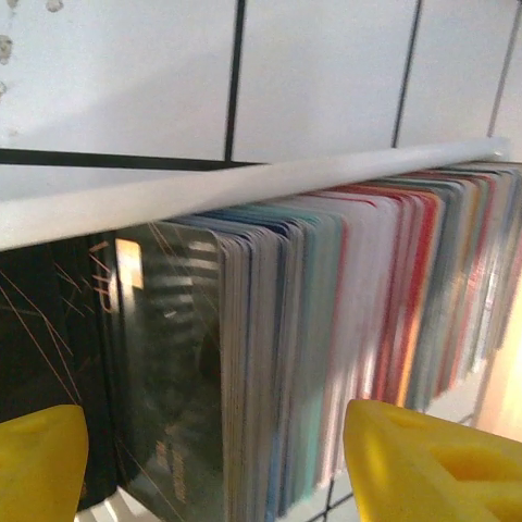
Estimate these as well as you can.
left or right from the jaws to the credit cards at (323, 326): right
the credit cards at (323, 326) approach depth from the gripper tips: 0.8 in
